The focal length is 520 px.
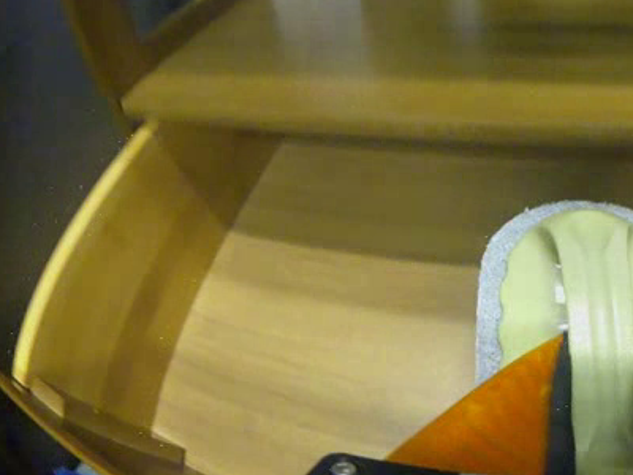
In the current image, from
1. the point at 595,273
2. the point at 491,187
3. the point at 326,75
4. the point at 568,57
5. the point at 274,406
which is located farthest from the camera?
the point at 491,187

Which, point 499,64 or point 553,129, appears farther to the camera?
point 499,64

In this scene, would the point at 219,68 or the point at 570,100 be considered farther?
the point at 219,68

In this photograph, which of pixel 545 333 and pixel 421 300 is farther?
pixel 421 300

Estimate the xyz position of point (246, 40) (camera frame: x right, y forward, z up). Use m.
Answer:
(-0.052, 0.298, 0.127)

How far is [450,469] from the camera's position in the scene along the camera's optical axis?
0.299ft

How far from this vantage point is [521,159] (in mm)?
310

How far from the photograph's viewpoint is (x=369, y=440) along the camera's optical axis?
9.60 inches

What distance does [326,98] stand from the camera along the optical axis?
23.0cm

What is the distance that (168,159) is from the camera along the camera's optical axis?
0.988ft

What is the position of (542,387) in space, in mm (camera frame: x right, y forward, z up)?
(50, 116, -44)

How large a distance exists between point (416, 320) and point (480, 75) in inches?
5.82

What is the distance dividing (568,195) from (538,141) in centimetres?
11.9

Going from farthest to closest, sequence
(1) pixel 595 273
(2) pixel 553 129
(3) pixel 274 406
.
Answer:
(3) pixel 274 406
(2) pixel 553 129
(1) pixel 595 273

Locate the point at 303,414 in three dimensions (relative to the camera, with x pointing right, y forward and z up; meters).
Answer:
(-0.019, 0.266, -0.105)

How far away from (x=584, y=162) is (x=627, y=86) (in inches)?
4.99

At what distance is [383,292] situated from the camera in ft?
0.955

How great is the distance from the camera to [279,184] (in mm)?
374

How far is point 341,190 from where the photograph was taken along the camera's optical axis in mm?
349

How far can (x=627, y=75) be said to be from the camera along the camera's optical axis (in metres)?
0.178

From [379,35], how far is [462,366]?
0.651 ft

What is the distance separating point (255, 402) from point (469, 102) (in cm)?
21.4
